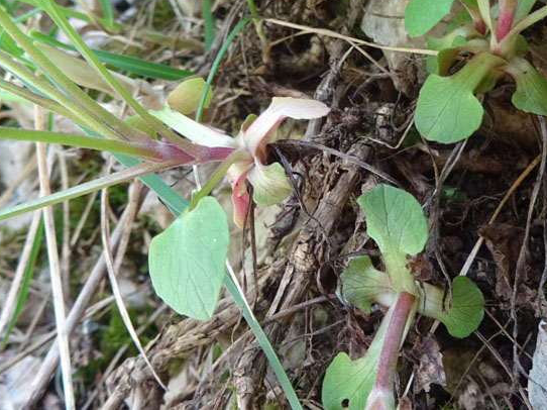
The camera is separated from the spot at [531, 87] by 8.1 inches.
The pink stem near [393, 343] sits 7.7 inches from the camera.
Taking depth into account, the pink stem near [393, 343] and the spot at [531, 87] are 3.4 inches apart.
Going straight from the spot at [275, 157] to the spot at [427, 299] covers 2.6 inches.
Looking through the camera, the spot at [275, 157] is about 8.8 inches away.
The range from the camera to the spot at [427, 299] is 8.1 inches.
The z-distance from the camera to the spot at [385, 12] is 9.9 inches.
